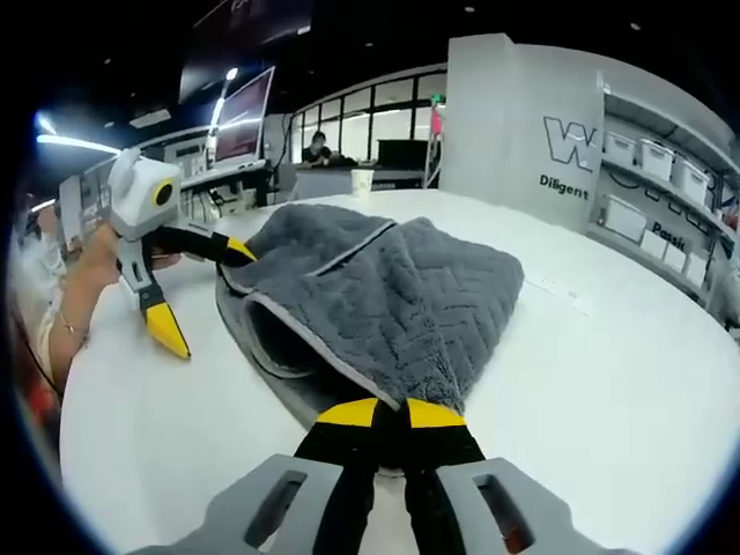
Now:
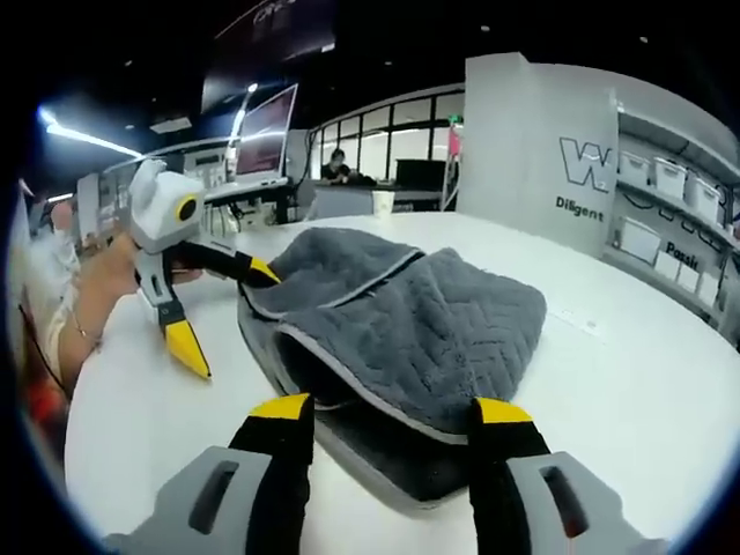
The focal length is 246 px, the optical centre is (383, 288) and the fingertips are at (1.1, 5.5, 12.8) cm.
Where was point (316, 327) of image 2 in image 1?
[289, 297]
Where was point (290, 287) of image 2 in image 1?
[266, 264]
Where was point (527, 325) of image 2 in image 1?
[503, 291]
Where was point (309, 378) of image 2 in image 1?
[281, 349]
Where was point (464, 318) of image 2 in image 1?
[434, 284]
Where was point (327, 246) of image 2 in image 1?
[303, 223]
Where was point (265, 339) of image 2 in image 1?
[239, 312]
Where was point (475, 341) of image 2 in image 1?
[447, 306]
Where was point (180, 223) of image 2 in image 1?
[158, 208]
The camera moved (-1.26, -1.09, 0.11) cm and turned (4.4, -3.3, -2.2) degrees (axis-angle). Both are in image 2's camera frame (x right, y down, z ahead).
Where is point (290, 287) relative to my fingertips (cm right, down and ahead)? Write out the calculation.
Same point in image 1: (266, 264)
Lens distortion: small
Corrected for the turn = (266, 264) rotated by (-4.4, 3.3, 2.2) degrees = (284, 279)
Parallax in y = 279 - 287 = -8 px, too small to triangulate
Estimated depth: about 26.3 cm
Right of the camera: about -10.4 cm
Down from the camera: about -0.2 cm
From the fingertips = (right, down, depth) - fingertips = (-10.4, -0.2, 26.3) - (1.1, 5.5, 12.8) = (-11.5, -5.7, 13.5) cm
Between the fingers? no
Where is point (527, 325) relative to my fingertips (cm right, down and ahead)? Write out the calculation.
Same point in image 1: (503, 291)
Lens distortion: too large to triangulate
Estimated depth: about 18.8 cm
Right of the camera: about 12.7 cm
Down from the camera: about 3.2 cm
From the fingertips = (right, down, depth) - fingertips = (12.7, 3.2, 18.8) - (1.1, 5.5, 12.8) = (11.6, -2.3, 6.0) cm
Between the fingers? no
